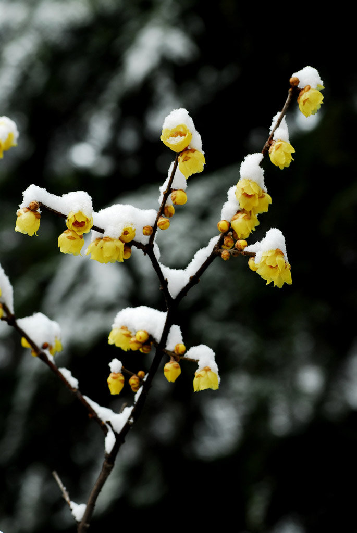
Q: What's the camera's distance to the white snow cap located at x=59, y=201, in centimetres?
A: 44.3 cm
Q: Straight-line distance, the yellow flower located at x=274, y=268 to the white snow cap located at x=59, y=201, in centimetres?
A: 15.3 cm
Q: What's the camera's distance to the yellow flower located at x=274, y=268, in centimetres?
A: 44.2 cm
